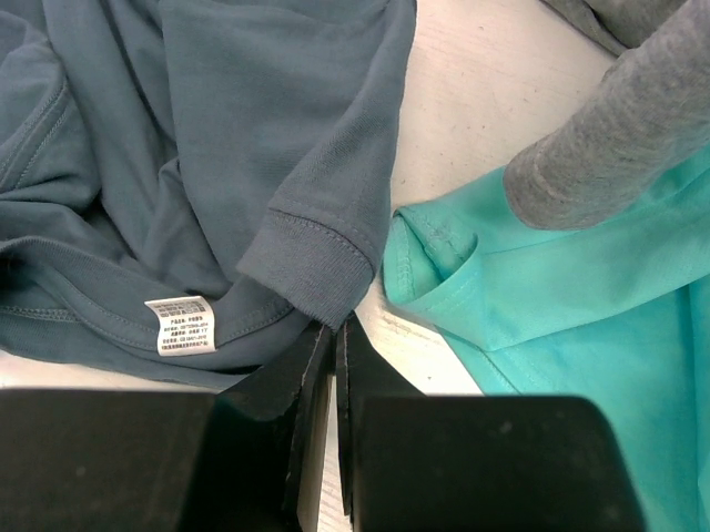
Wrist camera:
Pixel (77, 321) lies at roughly 210 mm from the camera.
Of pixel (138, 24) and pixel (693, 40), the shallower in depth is pixel (693, 40).
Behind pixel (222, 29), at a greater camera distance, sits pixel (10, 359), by 38 mm.
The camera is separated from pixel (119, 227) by 218 mm.
